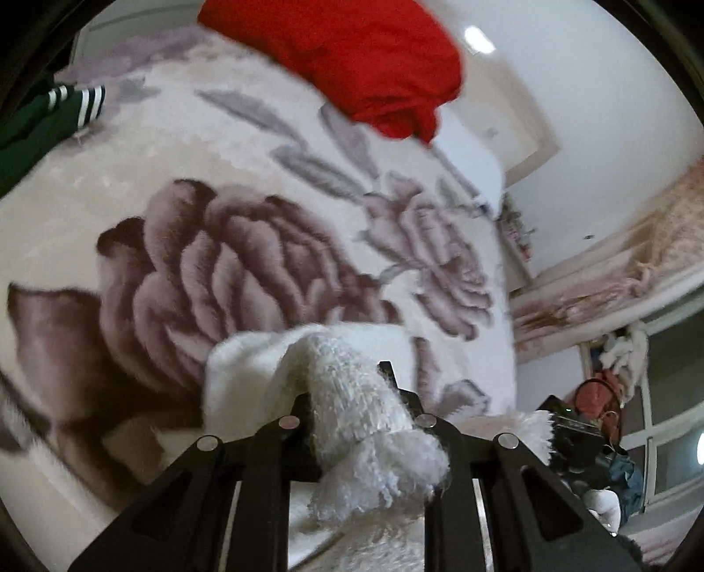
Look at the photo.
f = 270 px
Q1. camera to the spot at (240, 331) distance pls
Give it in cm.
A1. Roughly 23.2 cm

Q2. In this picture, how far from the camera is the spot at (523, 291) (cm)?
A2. Roughly 146.5 cm

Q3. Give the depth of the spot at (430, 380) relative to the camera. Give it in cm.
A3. Roughly 38.0 cm

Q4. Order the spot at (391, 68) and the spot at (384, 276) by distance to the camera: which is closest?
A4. The spot at (384, 276)

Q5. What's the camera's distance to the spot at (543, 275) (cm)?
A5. Roughly 142.8 cm

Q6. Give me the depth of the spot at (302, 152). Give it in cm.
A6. Roughly 37.8 cm

